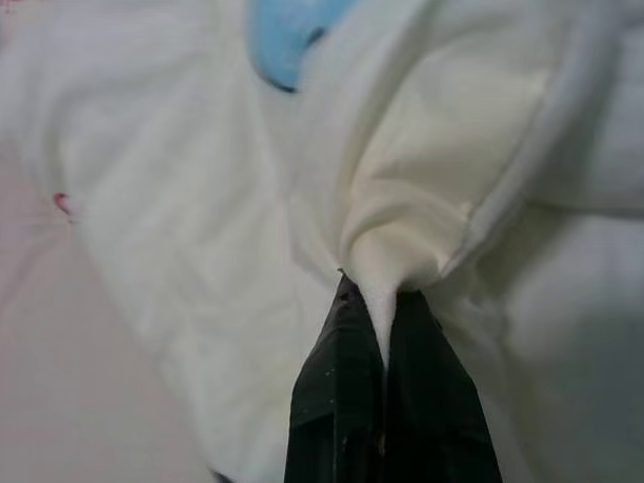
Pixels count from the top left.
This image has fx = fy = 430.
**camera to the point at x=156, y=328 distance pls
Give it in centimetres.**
18.8 centimetres

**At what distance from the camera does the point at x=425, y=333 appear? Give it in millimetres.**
71 millimetres

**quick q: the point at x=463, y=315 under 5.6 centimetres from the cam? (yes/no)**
No

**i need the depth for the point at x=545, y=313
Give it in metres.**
0.102 metres

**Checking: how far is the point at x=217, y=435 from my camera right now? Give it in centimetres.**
15.7 centimetres

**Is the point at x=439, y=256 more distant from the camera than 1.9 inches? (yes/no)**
Yes

